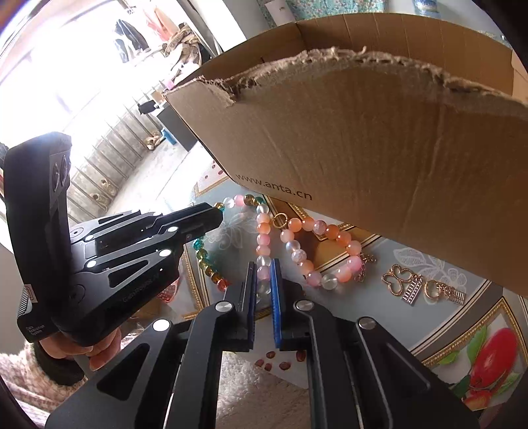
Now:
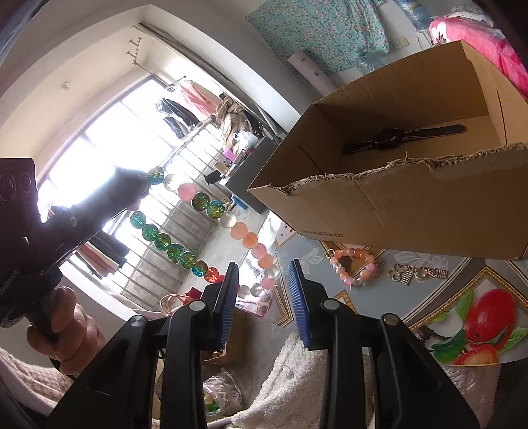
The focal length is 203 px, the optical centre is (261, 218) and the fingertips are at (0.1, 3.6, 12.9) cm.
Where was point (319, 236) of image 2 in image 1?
[266, 189]
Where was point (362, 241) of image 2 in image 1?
[342, 214]
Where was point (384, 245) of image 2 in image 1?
[378, 228]
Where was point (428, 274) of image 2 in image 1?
[443, 293]
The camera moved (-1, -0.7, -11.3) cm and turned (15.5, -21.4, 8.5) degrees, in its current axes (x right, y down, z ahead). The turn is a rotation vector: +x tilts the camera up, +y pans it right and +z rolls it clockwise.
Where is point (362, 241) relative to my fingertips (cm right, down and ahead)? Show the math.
Same point in image 1: (342, 214)
Lens distortion: small
Without the rotation = (342, 214) rotated by (-15.5, 21.4, -8.5) degrees = (458, 254)
Disparity in x = 458 - 362 = 96 px
Pixels from centre = 458 - 261 = 197 px
Depth = (focal length * move right - pixels from centre * move ahead) / disparity = (203 * (-1) - 197 * (-11.3)) / 96 = (-203 - (-2226.1)) / 96 = 2023.1 / 96 = 21.1 cm
Right of the camera ≈ 11.6 cm
Down from the camera ≈ 2.7 cm
Offset = (right, down, depth) - fingertips = (11.6, 2.7, 21.1) - (0.1, 3.6, 12.9) = (11.5, -0.9, 8.2) cm
Between the fingers? no
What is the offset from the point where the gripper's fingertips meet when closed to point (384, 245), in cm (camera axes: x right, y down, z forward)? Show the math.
Same point in image 1: (378, 228)
Lens distortion: large, but it mostly cancels out here
Without the rotation = (378, 228) rotated by (-15.5, 21.4, -8.5) degrees = (531, 268)
Disparity in x = 531 - 384 = 147 px
Pixels from centre = 531 - 261 = 270 px
Depth = (focal length * move right - pixels from centre * move ahead) / disparity = (203 * (-1) - 270 * (-11.3)) / 147 = (-203 - (-3051)) / 147 = 2848 / 147 = 19.4 cm
Right of the camera ≈ 13.6 cm
Down from the camera ≈ 3.0 cm
Offset = (right, down, depth) - fingertips = (13.6, 3.0, 19.4) - (0.1, 3.6, 12.9) = (13.5, -0.6, 6.5) cm
Between the fingers? no
